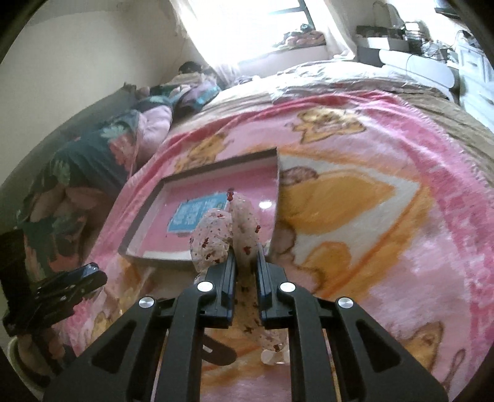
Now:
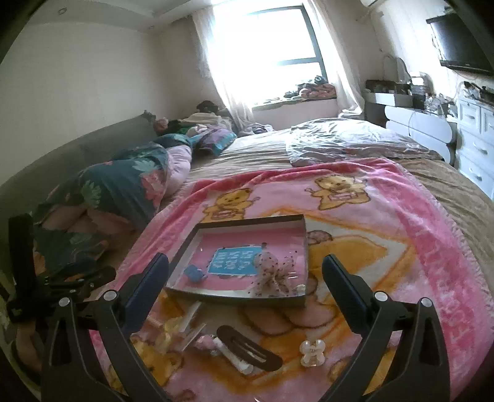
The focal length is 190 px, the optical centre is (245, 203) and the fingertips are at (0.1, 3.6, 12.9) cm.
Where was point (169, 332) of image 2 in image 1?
[122, 306]
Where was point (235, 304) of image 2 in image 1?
[188, 268]
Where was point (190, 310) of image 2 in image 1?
[143, 278]
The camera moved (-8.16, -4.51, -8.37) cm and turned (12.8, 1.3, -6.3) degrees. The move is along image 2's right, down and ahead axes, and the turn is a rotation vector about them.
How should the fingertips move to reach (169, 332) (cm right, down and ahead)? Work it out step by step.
Same point in image 1: (122, 306)
Lens distortion: too large to triangulate
Estimated depth ≈ 25.8 cm
Right of the camera ≈ -13.4 cm
Down from the camera ≈ 22.8 cm
From the fingertips = (right, down, depth) − fingertips = (-13.4, 22.8, 25.8) − (0.1, 3.6, 12.9) = (-13.5, 19.2, 12.9) cm
Would closing now pinch that exact spot? no
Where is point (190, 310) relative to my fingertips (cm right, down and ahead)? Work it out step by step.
Same point in image 1: (143, 278)
Lens distortion: too large to triangulate
Estimated depth ≈ 30.2 cm
Right of the camera ≈ -10.3 cm
Down from the camera ≈ 19.9 cm
From the fingertips = (right, down, depth) − fingertips = (-10.3, 19.9, 30.2) − (0.1, 3.6, 12.9) = (-10.4, 16.3, 17.3) cm
Would closing now pinch that exact spot? no
